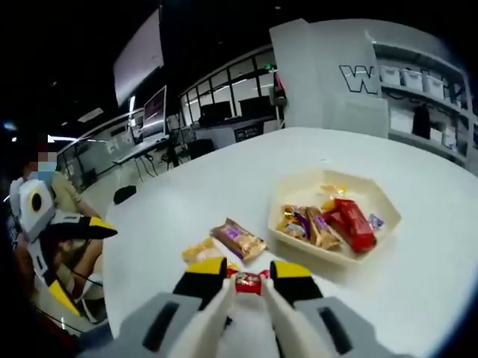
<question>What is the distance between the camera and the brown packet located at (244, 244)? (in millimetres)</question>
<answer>Roughly 191 millimetres.</answer>
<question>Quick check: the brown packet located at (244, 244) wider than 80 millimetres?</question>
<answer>Nope.</answer>
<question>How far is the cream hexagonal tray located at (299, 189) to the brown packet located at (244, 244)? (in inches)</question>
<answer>About 6.0 inches apart.</answer>
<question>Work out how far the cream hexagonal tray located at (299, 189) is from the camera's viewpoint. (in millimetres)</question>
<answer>Roughly 283 millimetres.</answer>
